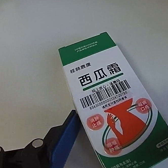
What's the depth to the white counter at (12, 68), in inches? 6.9 inches
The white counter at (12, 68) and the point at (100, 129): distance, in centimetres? 13.3 centimetres
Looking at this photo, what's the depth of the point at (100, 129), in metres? 0.098 metres
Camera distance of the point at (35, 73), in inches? 6.5 inches
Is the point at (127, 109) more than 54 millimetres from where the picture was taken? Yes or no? yes
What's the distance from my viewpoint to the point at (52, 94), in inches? 5.8 inches
